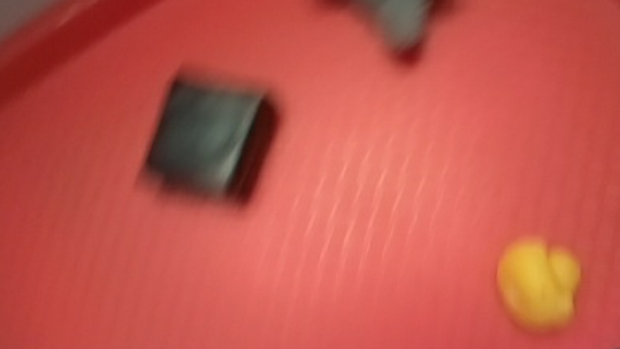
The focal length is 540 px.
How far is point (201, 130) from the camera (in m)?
0.22
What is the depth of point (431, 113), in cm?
23.0
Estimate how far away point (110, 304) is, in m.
0.23
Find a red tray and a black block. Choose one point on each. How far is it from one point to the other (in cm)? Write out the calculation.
Red tray: at (331, 346), depth ≈ 21.8 cm
Black block: at (213, 134), depth ≈ 21.6 cm
Gap in the image plane ≈ 9.9 cm
Depth gap = 21.8 - 21.6 = 0.2 cm
Distance = √(gap in the image plane² + depth gap²) = √(9.9² + 0.2²) = 9.9 cm
